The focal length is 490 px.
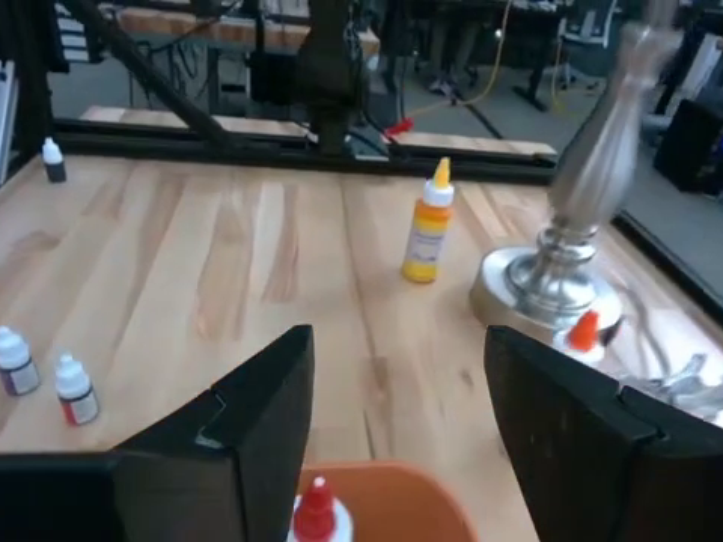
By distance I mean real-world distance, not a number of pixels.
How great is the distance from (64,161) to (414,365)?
1.471 feet

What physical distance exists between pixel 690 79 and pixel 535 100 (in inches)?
47.78

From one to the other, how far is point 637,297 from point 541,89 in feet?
15.59

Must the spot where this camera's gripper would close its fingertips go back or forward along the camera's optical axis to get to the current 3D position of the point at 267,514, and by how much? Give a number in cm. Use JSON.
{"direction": "back", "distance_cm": 3.8}

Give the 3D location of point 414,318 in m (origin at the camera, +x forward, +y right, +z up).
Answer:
(0.427, 0.047, -0.041)

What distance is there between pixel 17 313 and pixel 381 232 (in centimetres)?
34.0

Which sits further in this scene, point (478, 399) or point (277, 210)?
point (277, 210)

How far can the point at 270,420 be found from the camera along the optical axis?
70mm

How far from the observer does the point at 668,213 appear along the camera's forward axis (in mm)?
2780

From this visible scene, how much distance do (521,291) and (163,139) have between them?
488 mm

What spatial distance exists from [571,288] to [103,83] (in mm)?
1783

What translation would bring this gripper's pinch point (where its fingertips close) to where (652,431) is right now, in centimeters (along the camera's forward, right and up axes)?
(-4.6, 2.7, -0.3)

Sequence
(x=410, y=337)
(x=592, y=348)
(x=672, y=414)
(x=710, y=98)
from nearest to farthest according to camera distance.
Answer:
(x=672, y=414) < (x=592, y=348) < (x=410, y=337) < (x=710, y=98)

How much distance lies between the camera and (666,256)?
541 millimetres

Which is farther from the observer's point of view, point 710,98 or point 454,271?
point 710,98

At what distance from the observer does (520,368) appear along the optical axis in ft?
0.31

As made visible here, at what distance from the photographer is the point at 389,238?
0.54m

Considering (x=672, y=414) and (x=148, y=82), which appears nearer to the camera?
(x=672, y=414)

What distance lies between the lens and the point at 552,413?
8.2 centimetres

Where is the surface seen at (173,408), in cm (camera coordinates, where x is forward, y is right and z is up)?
(32.0, -12.2, -9.0)

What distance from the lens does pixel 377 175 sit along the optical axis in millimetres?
670

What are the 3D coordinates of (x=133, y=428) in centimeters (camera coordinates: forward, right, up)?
(30.4, -14.1, -9.8)

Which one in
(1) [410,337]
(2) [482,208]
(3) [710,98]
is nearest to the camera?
(1) [410,337]

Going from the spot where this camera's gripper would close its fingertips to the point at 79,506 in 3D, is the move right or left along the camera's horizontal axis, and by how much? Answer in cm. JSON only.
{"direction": "left", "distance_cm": 3.2}

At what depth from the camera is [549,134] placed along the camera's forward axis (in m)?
3.57

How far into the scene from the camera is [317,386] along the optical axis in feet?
1.15

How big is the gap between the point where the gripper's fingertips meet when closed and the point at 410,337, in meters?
0.30
